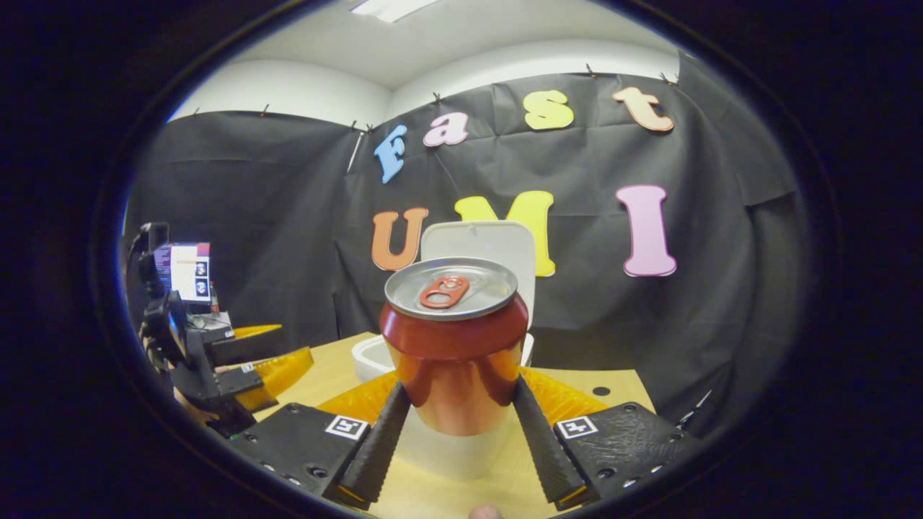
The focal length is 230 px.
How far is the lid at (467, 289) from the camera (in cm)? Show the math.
True size ≈ 5.3 cm
Opposite edges: (384, 289), (515, 289)
Apparent size = 515 − 384 = 131 px
Distance = focal length × true size / apparent size = 230 × 5.3 / 131 = 9.3 cm
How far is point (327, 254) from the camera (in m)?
1.074
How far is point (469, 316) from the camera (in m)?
0.076
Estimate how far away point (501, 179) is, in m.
0.726
